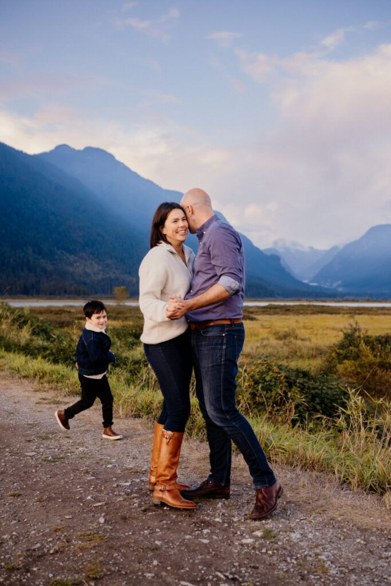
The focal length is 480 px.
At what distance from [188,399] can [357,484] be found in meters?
1.66

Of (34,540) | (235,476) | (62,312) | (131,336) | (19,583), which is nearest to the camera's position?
(19,583)

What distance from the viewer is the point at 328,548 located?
282 cm

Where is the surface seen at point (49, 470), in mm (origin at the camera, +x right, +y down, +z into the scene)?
(-1267, 1543, 4160)

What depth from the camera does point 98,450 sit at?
4820 millimetres

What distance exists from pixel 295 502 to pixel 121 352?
786 cm

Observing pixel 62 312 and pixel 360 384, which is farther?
pixel 62 312

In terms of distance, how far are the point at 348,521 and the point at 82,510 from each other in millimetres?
1807

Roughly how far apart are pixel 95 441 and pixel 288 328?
1018 inches

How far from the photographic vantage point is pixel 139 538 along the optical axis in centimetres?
289

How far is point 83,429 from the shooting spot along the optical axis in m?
5.71

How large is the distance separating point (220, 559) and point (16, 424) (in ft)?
12.8

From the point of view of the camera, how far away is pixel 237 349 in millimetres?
3279

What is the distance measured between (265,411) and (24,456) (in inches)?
135

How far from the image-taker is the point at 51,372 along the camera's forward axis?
28.9 ft

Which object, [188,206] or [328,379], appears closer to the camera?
[188,206]

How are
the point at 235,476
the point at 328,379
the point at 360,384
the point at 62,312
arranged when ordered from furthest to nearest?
the point at 62,312 → the point at 360,384 → the point at 328,379 → the point at 235,476

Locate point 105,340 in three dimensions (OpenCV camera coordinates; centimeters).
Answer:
(-98, 52, 520)

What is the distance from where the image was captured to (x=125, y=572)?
2514 mm

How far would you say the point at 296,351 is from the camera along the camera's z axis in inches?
731

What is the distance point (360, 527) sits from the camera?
10.2 ft

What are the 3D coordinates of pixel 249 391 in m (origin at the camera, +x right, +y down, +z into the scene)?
(0.78, 1.43, 6.96)

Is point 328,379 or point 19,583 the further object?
point 328,379
